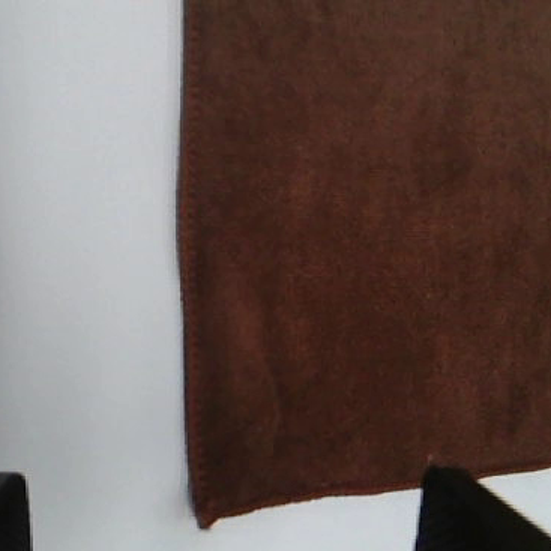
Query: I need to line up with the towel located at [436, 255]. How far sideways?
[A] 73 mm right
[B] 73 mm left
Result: A
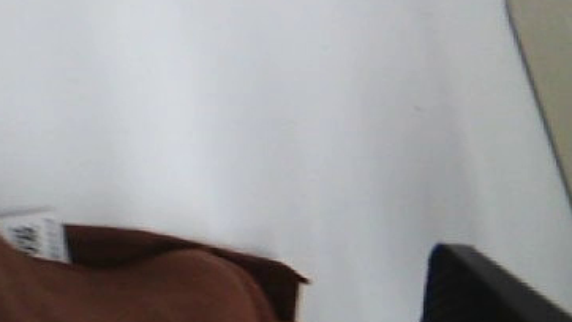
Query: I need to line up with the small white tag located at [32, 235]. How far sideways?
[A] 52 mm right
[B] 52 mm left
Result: B
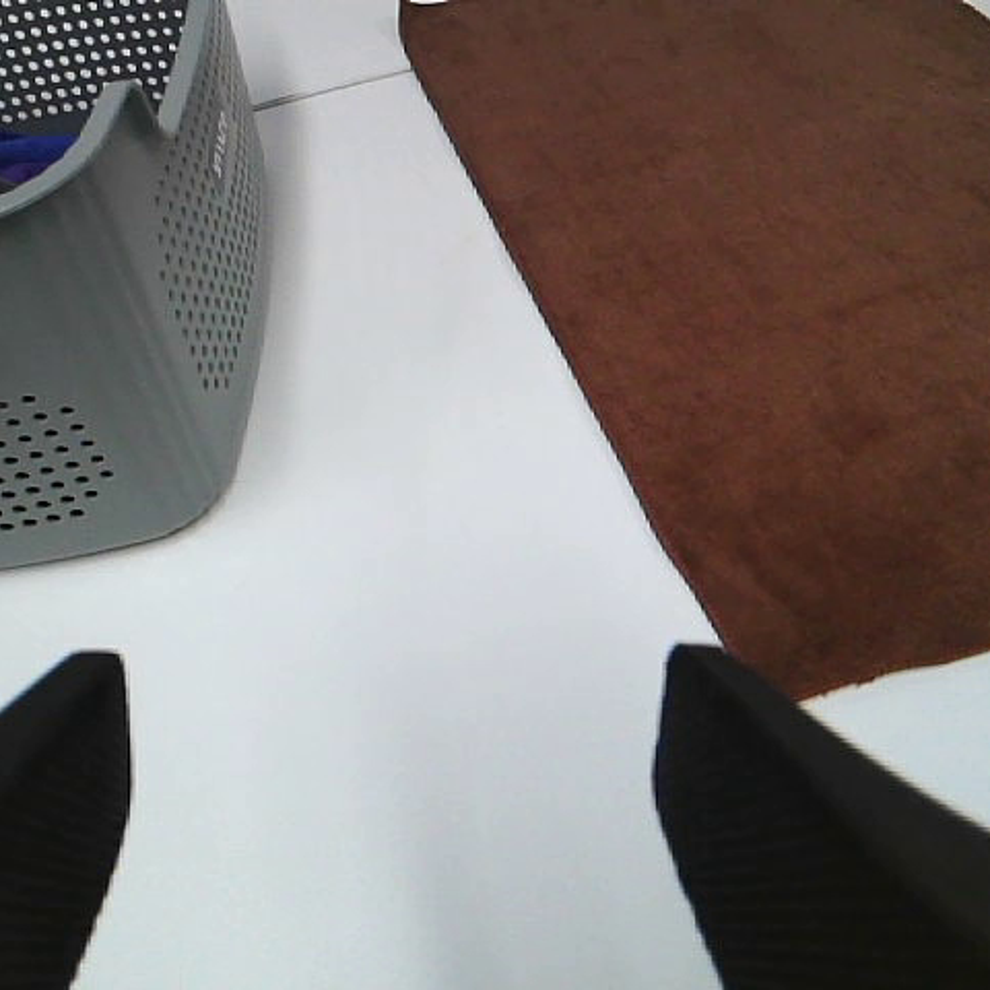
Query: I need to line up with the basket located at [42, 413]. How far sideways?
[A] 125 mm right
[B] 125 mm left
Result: B
